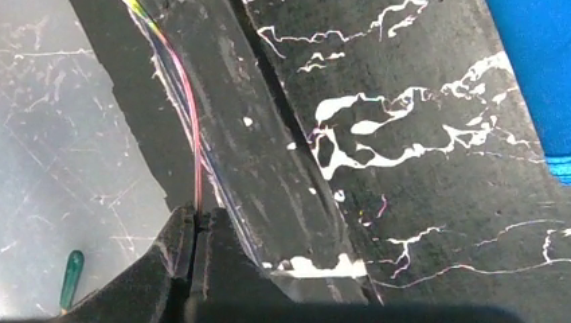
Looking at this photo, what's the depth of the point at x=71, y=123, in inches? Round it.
16 inches
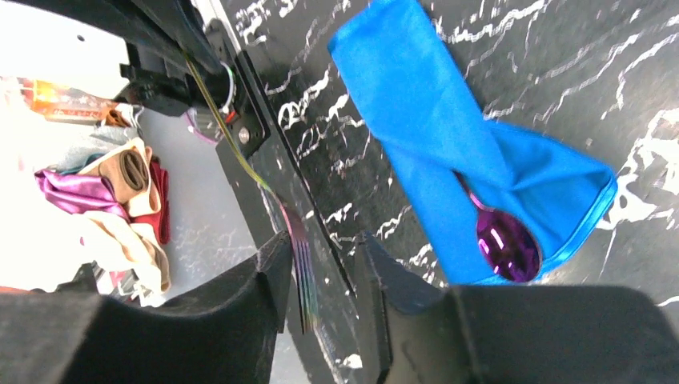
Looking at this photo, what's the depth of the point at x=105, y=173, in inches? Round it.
24 inches
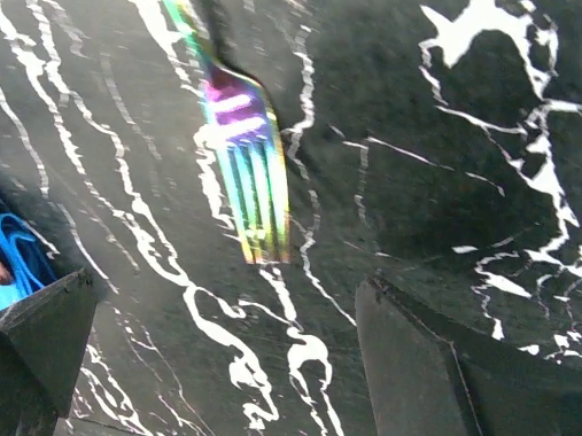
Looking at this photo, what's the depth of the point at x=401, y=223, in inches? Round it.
6 inches
